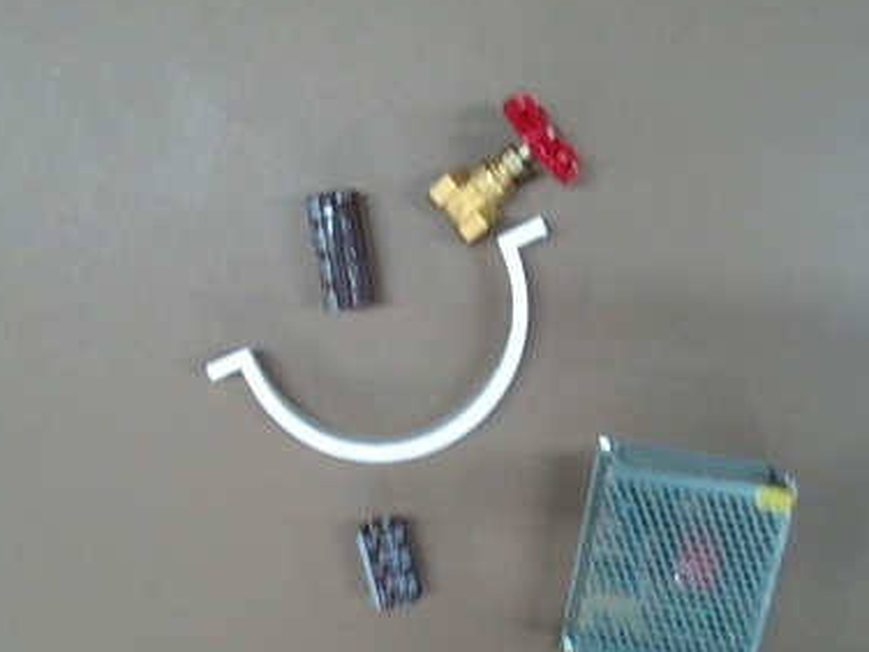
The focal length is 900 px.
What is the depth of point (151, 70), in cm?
48.2
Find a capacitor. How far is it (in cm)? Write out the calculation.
Pixel: (340, 253)
Edges: (332, 190), (349, 309)
Span in the image = √((349 - 332)² + (309 - 190)²) = 120 px
Real span ≈ 6.2 cm
Depth = focal length × real span / span in the image = 900 × 6.2 / 120 = 46.5 cm
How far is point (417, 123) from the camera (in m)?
0.480
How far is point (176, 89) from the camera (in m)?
0.483
